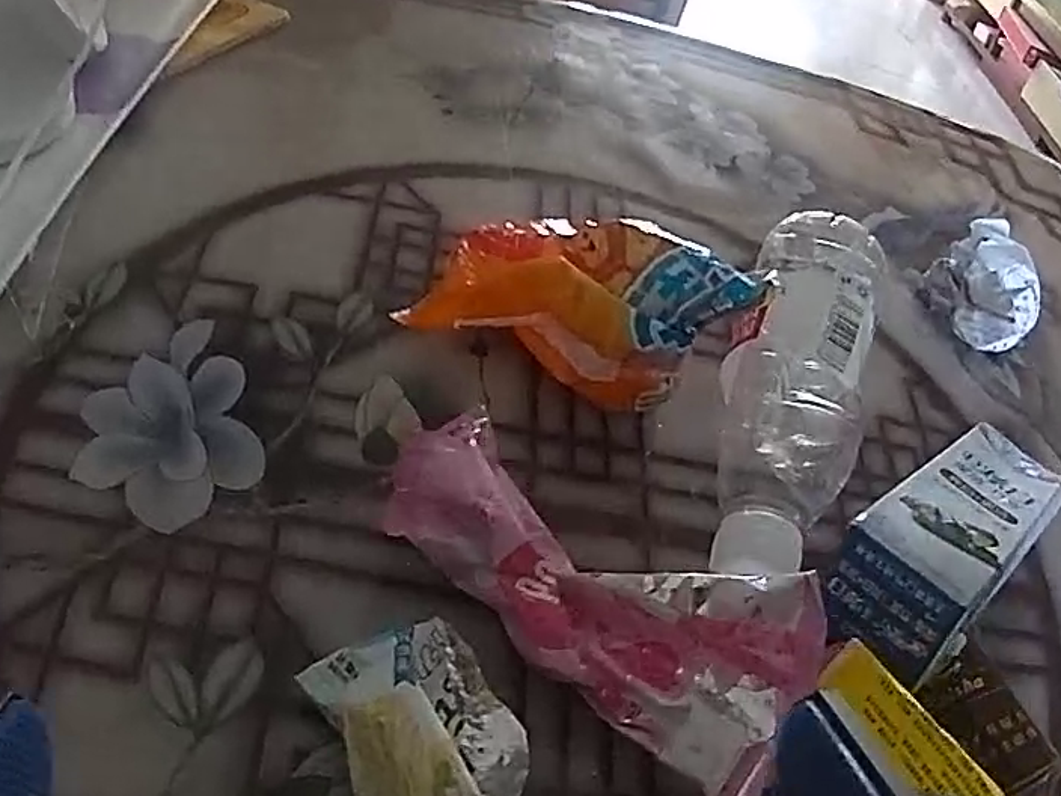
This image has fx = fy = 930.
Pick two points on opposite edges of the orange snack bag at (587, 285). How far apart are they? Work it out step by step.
Real size ≈ 6.5 cm
Edge pixels: (551, 373), (615, 219)
Apparent size = √((615 - 551)² + (373 - 219)²) = 167 px
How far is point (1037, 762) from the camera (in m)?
0.24
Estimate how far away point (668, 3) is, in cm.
184.5
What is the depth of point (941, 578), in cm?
24.9
